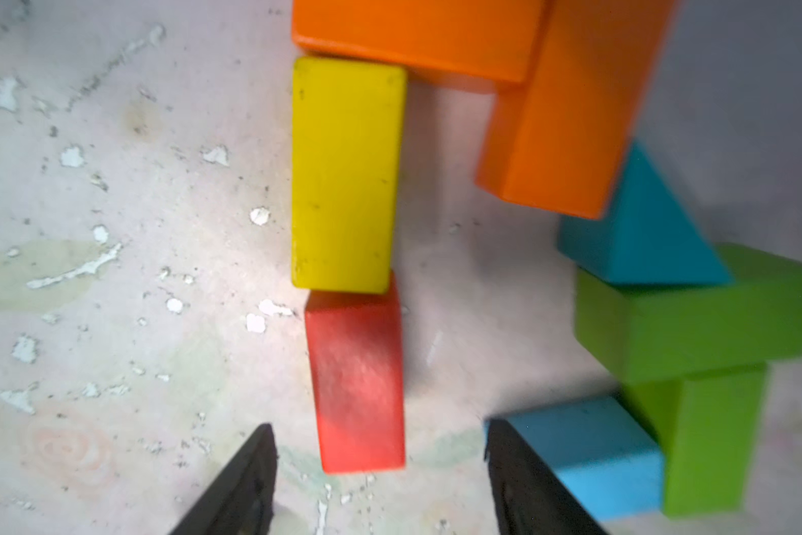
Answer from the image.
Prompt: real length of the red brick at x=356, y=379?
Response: 0.060 m

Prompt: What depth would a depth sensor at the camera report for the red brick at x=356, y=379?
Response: 0.109 m

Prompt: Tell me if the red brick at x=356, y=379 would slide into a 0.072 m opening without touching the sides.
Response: Yep

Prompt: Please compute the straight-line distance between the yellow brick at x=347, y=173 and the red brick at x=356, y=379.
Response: 0.060 m

